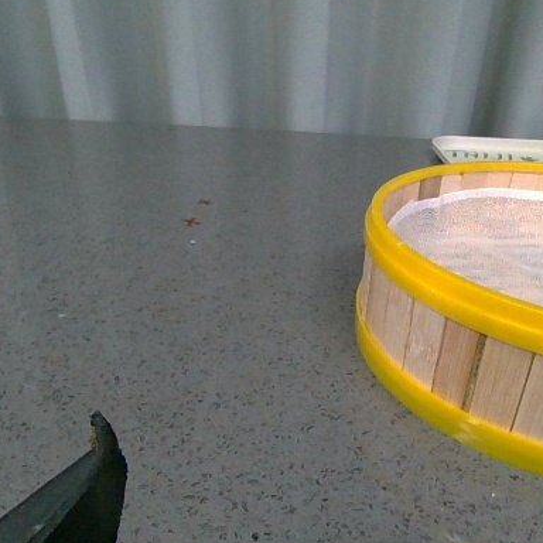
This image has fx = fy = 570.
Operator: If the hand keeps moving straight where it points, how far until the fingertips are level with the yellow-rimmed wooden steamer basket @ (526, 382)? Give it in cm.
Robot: ~8.9 cm
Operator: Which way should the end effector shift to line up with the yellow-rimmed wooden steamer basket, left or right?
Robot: Right
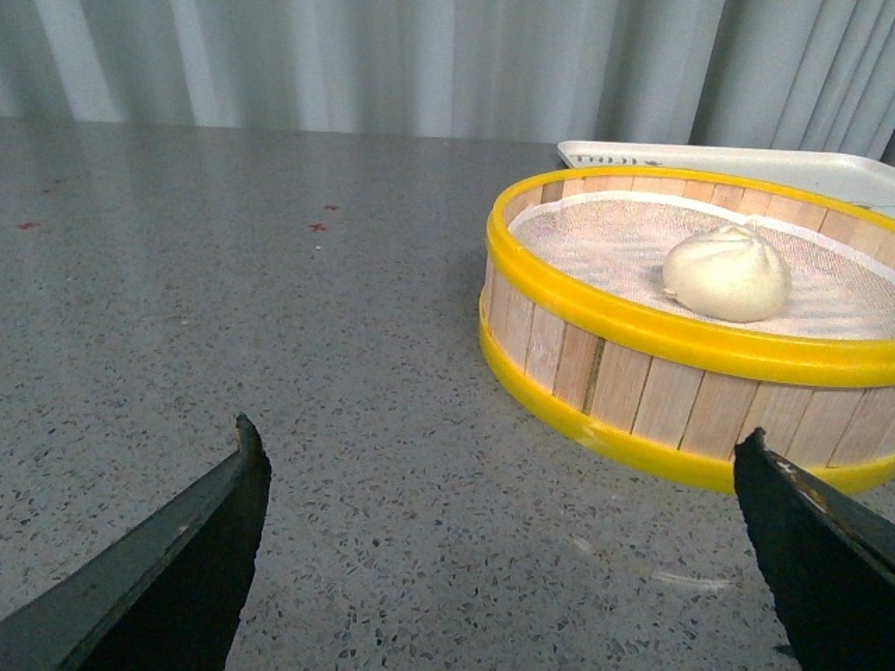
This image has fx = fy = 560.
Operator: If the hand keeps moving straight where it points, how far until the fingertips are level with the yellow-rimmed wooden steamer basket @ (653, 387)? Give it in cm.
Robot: ~8.8 cm
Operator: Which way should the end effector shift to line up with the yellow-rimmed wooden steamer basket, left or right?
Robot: Right
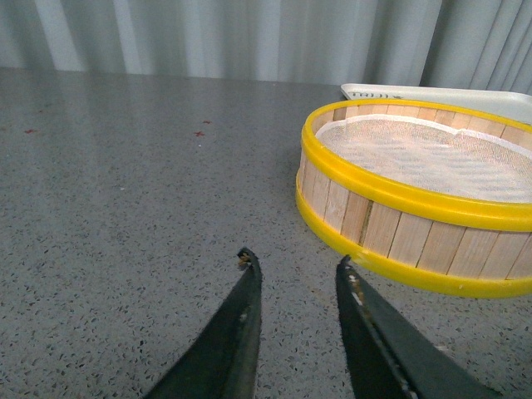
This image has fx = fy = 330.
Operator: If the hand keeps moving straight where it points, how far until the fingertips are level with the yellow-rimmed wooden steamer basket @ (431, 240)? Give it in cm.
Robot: ~8.0 cm
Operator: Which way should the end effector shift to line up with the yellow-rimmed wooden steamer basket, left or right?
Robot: Right
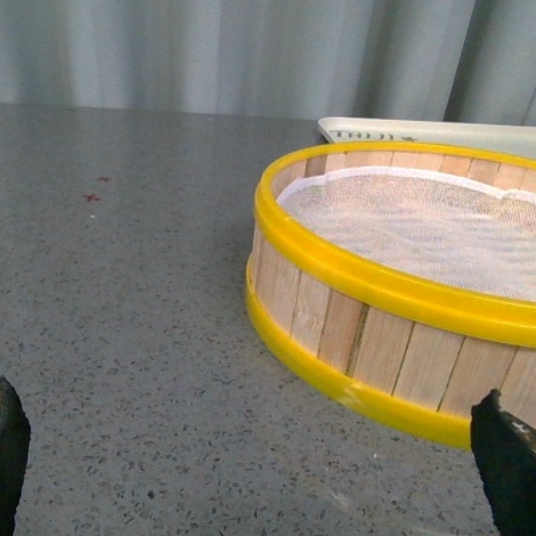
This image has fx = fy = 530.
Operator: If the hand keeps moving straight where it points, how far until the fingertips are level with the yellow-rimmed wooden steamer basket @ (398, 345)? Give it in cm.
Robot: ~9.1 cm
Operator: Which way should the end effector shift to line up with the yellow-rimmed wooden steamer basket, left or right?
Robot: Right
